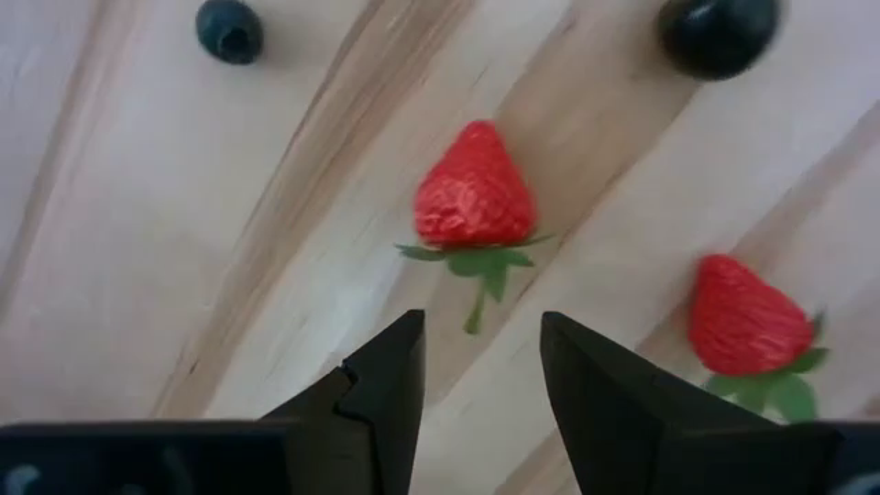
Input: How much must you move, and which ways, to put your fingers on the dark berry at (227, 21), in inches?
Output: 2.5 in to the left, 2.8 in up and 1.0 in forward.
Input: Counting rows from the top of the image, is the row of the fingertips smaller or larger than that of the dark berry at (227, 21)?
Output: Larger.
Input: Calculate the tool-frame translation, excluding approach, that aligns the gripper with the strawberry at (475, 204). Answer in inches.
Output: 0.1 in to the left and 1.0 in up.
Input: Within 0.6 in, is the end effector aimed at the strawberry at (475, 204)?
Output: No.
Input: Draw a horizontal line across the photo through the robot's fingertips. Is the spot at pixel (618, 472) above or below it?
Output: Below.
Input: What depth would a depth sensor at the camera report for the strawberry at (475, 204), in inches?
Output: ~4.7 in.
